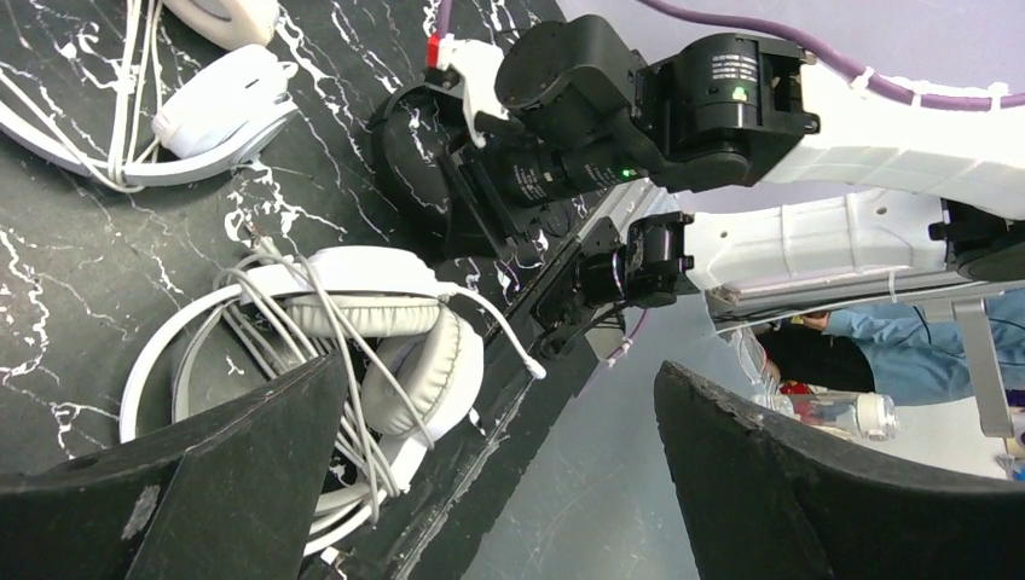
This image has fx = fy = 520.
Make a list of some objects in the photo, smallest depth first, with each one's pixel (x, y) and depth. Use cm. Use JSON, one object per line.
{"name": "white headphones", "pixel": [227, 112], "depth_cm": 30.3}
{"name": "white headphones", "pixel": [434, 357], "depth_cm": 34.6}
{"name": "clear plastic bottle", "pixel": [872, 417], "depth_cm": 76.6}

